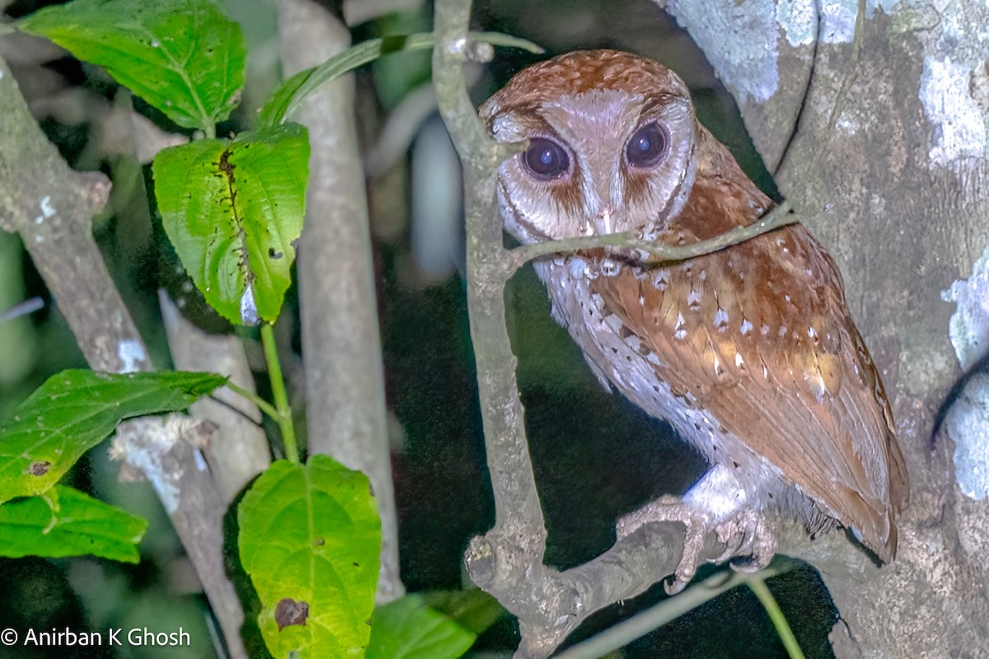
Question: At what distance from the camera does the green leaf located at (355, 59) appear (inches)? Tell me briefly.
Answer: Roughly 19.5 in.

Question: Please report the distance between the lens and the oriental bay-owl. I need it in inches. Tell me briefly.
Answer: Approximately 23.5 in.

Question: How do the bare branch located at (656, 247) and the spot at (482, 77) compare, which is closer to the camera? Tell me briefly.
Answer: The bare branch located at (656, 247) sits closer.

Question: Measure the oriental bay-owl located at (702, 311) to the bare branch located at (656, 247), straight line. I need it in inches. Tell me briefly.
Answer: approx 6.3 in

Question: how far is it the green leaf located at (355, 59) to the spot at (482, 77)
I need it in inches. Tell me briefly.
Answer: 5.4 in

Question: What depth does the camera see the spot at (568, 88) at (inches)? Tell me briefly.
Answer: It's 22.0 in away.

